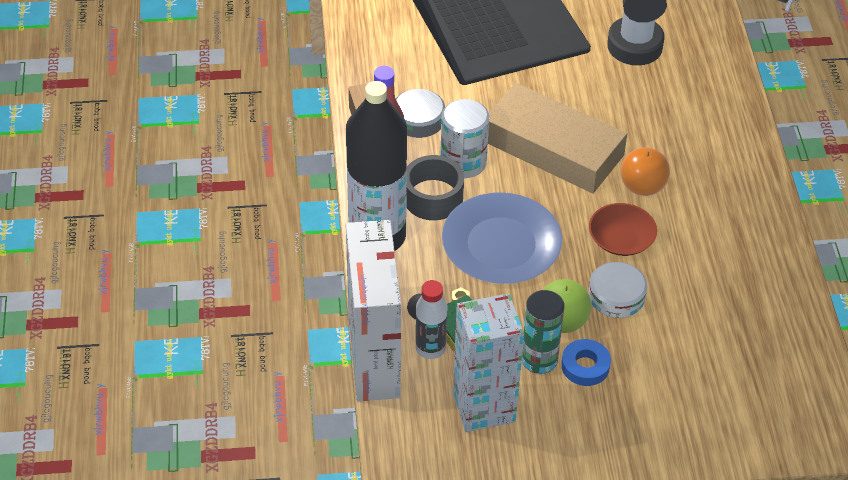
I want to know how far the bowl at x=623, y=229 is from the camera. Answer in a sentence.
In this image, the depth of the bowl at x=623, y=229 is roughly 2.66 m.
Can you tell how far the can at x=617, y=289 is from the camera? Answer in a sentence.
The depth of the can at x=617, y=289 is 2.55 m.
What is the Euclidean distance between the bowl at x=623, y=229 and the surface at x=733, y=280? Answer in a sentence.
The distance separating the bowl at x=623, y=229 and the surface at x=733, y=280 is roughly 0.19 m.
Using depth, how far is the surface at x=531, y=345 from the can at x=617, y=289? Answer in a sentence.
Measured point to point, the surface at x=531, y=345 and the can at x=617, y=289 are 0.19 m apart.
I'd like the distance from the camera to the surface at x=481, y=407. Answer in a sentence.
The camera is separated from the surface at x=481, y=407 by 2.38 m.
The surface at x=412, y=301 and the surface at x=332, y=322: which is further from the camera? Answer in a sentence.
Between the surface at x=332, y=322 and the surface at x=412, y=301, the one that lies farther from the camera is the surface at x=332, y=322.
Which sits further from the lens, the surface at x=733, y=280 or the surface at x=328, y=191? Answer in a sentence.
Between the surface at x=328, y=191 and the surface at x=733, y=280, the one lying at greater depth is the surface at x=328, y=191.
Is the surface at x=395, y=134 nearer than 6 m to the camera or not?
Yes
